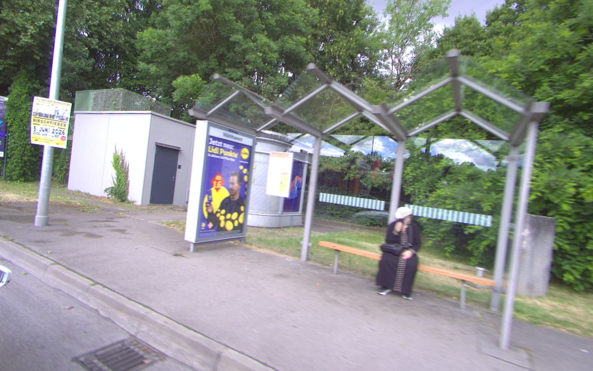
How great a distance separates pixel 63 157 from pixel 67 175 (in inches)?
36.4

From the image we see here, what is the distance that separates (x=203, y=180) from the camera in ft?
16.9

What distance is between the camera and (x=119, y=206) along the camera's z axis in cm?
1062

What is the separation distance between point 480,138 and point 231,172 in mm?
6907

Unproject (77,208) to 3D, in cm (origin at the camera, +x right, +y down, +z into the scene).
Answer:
(-635, 41, 880)

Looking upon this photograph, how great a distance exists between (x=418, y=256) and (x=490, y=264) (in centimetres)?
420

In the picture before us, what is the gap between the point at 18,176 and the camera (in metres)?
14.4

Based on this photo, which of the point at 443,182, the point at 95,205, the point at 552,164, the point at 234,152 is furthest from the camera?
the point at 95,205

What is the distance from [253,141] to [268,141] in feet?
10.4

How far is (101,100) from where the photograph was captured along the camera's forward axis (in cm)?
1375

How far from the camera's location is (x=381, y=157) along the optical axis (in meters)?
13.0

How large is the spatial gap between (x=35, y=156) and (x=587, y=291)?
829 inches

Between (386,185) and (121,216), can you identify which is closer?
(121,216)

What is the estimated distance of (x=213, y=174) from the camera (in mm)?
5394

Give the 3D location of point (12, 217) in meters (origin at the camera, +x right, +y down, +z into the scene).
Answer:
(-5.96, 0.47, 6.37)

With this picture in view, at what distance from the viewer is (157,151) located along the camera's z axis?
11.7 meters

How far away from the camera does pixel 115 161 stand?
478 inches

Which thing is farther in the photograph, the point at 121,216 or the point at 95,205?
the point at 95,205

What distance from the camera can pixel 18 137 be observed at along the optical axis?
46.7 feet

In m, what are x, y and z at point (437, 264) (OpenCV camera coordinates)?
(3.31, 1.60, 7.23)

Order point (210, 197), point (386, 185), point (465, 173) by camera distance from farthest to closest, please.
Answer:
1. point (386, 185)
2. point (465, 173)
3. point (210, 197)

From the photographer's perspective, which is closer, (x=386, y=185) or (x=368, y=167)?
(x=386, y=185)

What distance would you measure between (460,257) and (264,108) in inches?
275
